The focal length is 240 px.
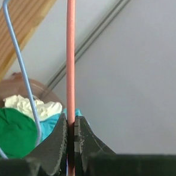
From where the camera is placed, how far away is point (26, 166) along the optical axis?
0.107 feet

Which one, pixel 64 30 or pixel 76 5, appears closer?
pixel 76 5

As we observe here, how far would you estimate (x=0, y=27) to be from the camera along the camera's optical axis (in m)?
0.28

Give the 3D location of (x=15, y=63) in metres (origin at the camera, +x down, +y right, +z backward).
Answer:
(-0.077, -0.231, -0.737)

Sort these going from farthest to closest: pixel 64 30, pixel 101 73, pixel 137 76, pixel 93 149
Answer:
pixel 101 73, pixel 137 76, pixel 64 30, pixel 93 149

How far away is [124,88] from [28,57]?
0.36m

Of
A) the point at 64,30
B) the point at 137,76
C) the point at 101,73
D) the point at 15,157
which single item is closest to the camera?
the point at 15,157

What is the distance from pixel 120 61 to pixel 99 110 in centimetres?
20.3

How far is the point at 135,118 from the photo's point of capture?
2.802 feet

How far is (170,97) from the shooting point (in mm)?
790

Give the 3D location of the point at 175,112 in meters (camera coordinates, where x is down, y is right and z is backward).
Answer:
(0.082, 0.288, -0.788)

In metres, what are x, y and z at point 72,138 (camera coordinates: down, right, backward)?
(0.023, -0.007, -0.109)

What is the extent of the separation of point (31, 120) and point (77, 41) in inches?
13.63

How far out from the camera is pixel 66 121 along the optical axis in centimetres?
13.0

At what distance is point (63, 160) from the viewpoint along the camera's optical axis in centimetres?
8.0

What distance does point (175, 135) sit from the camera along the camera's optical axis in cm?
79.2

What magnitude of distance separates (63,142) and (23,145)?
0.56m

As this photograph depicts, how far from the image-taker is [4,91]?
75.8 centimetres

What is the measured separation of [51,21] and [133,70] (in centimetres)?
34.0

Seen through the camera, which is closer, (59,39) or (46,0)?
(46,0)

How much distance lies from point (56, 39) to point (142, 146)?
1.584 ft

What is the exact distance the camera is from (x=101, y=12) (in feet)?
2.72

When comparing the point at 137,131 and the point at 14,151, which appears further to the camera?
the point at 137,131
